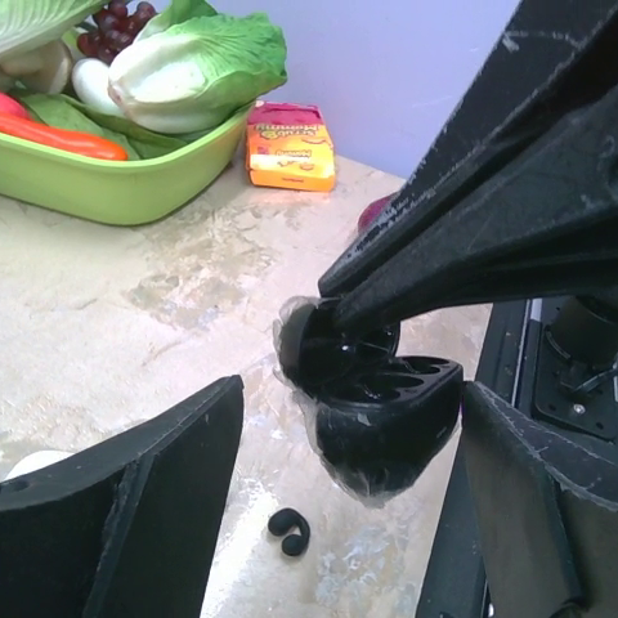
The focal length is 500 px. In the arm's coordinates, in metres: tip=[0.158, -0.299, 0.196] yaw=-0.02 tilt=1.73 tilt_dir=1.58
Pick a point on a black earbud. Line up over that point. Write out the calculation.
Black earbud: pixel (285, 520)
Where the gripper would land: (349, 395)
Offset right in the picture: about -0.014 m
Offset up in the picture: about 0.052 m, after correcting for the viewing angle (in raw pixels, the point is below the landing spot)
Picture right, in the arm's axes = (cos(yaw), sin(yaw)) = (cos(-0.02), sin(-0.02)) = (1.000, -0.020)
Picture up, in the arm's axes = (-sin(yaw), cos(yaw)) = (0.020, 1.000)
Move = offset right * picture right + offset up * picture up = -0.014 * (1.000, -0.020) + 0.052 * (0.020, 1.000) = (-0.013, 0.052) m
Target = tip + move = (0.158, -0.299) + (-0.013, 0.052) = (0.145, -0.247) m
Length of the move = sqrt((-0.013)^2 + 0.052^2) = 0.054 m
Lined up already (within 0.02 m)? 0.054 >= 0.02, so no
